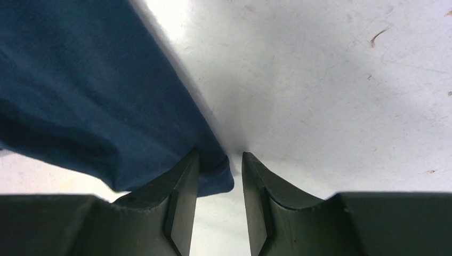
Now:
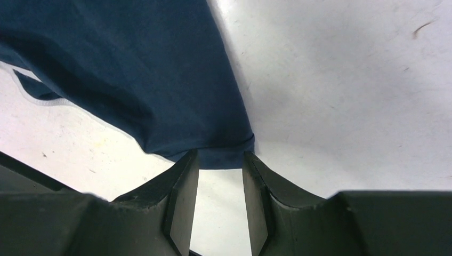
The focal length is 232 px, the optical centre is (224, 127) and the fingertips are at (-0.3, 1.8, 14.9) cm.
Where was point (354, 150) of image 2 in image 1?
[331, 159]
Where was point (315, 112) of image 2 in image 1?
[285, 128]
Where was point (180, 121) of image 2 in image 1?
[148, 153]
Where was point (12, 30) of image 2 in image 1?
out of view
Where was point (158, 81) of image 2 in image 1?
[114, 117]
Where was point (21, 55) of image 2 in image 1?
out of view
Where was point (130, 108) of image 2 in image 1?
[91, 148]
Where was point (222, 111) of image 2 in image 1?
[189, 139]
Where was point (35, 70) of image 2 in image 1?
out of view
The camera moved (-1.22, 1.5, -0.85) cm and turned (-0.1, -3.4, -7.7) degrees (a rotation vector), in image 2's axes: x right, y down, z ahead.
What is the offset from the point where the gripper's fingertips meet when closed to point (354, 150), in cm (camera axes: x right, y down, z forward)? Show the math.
In image 1: (331, 159)
Lens distortion: small
Without the rotation = (331, 159) rotated by (0.1, 3.4, 7.7) degrees = (343, 175)
Disparity in y = 175 - 150 = 25 px
Pixels from centre = 175 - 127 = 48 px
Depth = (focal length · move down - pixels from centre · move ahead) / disparity = (232 · 1.5 - 48 · (-0.85)) / 25 = (348 - (-40.8)) / 25 = 388.8 / 25 = 15.6 cm
Right of the camera = (x - centre x) · depth / focal length = (354 - 224) · 15.6 / 232 = 8.7 cm
Down from the camera = (y - centre y) · depth / focal length = (150 - 127) · 15.6 / 232 = 1.5 cm
From the fingertips = (right, down, depth) - fingertips = (8.7, 1.5, 15.6) - (-0.3, 1.8, 14.9) = (9.0, -0.3, 0.7) cm
If I closed now, would that point be between the fingertips? no
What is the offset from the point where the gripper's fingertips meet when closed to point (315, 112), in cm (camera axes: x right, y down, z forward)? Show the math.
In image 1: (285, 128)
Lens distortion: small
Without the rotation = (285, 128) rotated by (0.1, 3.4, 7.7) degrees = (299, 137)
Disparity in y = 137 - 112 = 25 px
Pixels from centre = 137 - 127 = 10 px
Depth = (focal length · move down - pixels from centre · move ahead) / disparity = (232 · 1.5 - 10 · (-0.85)) / 25 = (348 - (-8.5)) / 25 = 356.5 / 25 = 14.3 cm
Right of the camera = (x - centre x) · depth / focal length = (315 - 224) · 14.3 / 232 = 5.6 cm
Down from the camera = (y - centre y) · depth / focal length = (112 - 127) · 14.3 / 232 = -0.9 cm
From the fingertips = (right, down, depth) - fingertips = (5.6, -0.9, 14.3) - (-0.3, 1.8, 14.9) = (5.9, -2.7, -0.6) cm
If I closed now, would that point be between the fingertips? no
